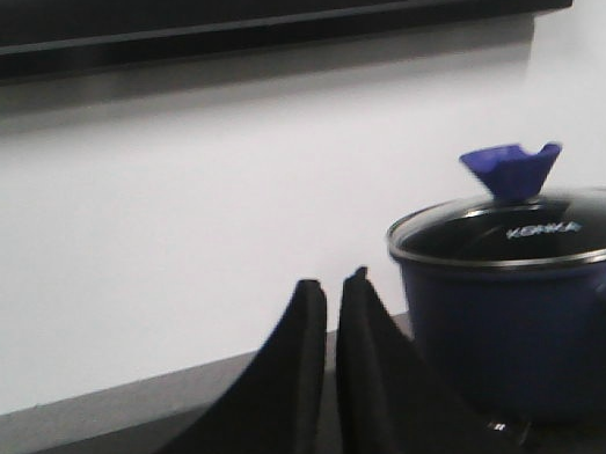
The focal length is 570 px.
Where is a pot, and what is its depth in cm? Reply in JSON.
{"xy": [554, 308], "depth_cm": 27.2}
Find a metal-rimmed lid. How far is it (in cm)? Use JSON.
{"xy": [556, 227], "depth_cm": 29.6}
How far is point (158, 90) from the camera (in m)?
0.555
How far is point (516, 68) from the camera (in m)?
0.640
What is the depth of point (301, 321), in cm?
9.0
